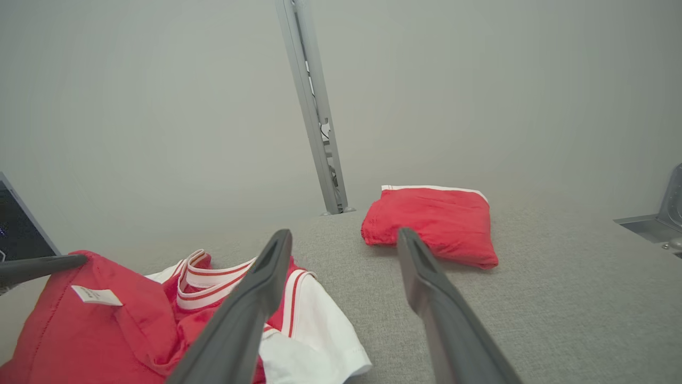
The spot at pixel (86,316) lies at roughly 8.7 inches from the camera.
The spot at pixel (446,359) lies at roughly 2.4 inches from the camera.
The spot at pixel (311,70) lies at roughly 25.2 inches from the camera.
